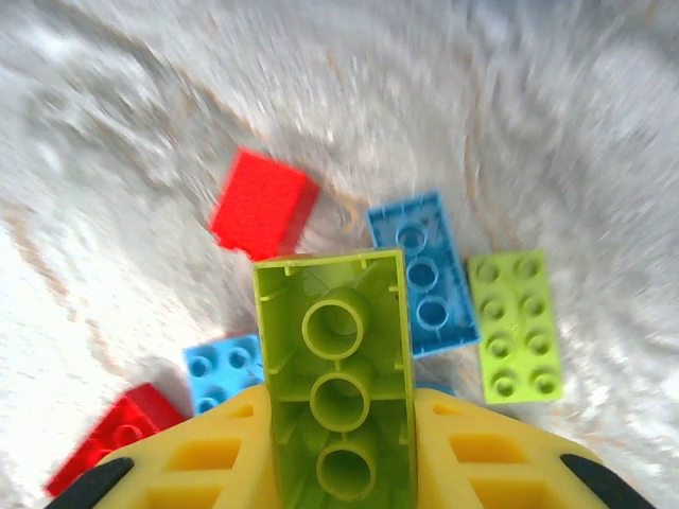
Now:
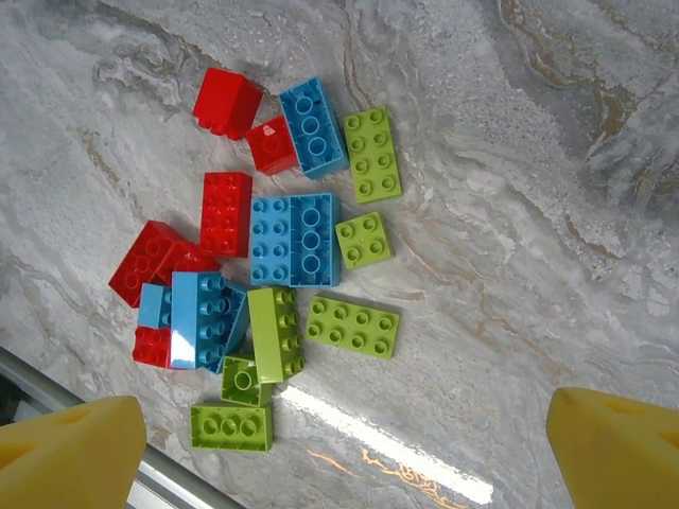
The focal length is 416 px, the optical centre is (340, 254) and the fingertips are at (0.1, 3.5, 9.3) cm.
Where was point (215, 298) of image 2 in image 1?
out of view
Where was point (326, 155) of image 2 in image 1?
[447, 330]
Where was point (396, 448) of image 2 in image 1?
out of view
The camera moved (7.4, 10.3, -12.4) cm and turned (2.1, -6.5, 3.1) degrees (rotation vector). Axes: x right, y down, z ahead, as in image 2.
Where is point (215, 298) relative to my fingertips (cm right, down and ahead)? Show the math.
In image 1: out of view, so can't triangulate
Depth ≈ 28.7 cm
Right of the camera = (x - centre x) * depth / focal length = (215 - 340) * 28.7 / 416 = -8.6 cm
Down from the camera = (y - centre y) * depth / focal length = (298 - 254) * 28.7 / 416 = 3.0 cm
From the fingertips = (right, down, depth) - fingertips = (-8.6, 3.0, 28.7) - (0.1, 3.5, 9.3) = (-8.7, -0.5, 19.4) cm
If I closed now, would that point be between the fingertips? no
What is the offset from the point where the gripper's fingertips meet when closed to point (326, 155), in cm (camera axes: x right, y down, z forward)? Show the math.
In image 1: (447, 330)
Lens distortion: small
With the camera's turn undone = (447, 330) rotated by (-2.1, 6.5, -3.1) degrees = (505, 342)
Shift in y = 342 - 155 = 187 px
Pixels from centre = 342 - 254 = 88 px
Depth = (focal length * move down - pixels from centre * move ahead) / shift = (416 * 10.3 - 88 * (-12.4)) / 187 = (4284.8 - (-1091.2)) / 187 = 5376 / 187 = 28.7 cm
Right of the camera = (x - centre x) * depth / focal length = (326 - 340) * 28.7 / 416 = -1.0 cm
Down from the camera = (y - centre y) * depth / focal length = (155 - 254) * 28.7 / 416 = -6.8 cm
From the fingertips = (right, down, depth) - fingertips = (-1.0, -6.8, 28.7) - (0.1, 3.5, 9.3) = (-1.1, -10.3, 19.4) cm
If I closed now, would that point be between the fingertips? no
